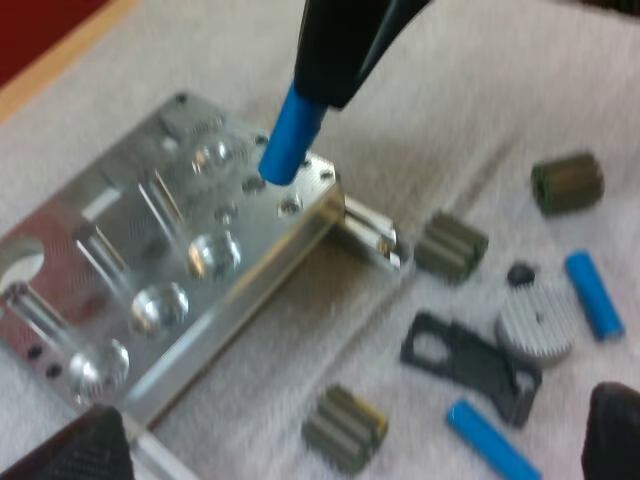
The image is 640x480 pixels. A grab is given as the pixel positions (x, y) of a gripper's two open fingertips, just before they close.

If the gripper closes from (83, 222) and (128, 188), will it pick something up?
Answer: No

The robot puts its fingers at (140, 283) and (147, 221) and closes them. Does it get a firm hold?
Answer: No

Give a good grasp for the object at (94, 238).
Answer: [[80, 277], [129, 240]]

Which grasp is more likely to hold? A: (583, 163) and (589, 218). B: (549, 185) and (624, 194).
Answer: A

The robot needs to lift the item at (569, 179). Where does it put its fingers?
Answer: [[522, 197], [609, 184]]

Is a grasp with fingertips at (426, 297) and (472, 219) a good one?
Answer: Yes

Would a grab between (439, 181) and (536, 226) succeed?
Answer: No

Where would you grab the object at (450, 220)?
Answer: [[412, 236], [487, 279]]

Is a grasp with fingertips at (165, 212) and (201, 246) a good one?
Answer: No

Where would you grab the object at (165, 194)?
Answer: [[127, 232], [198, 181]]

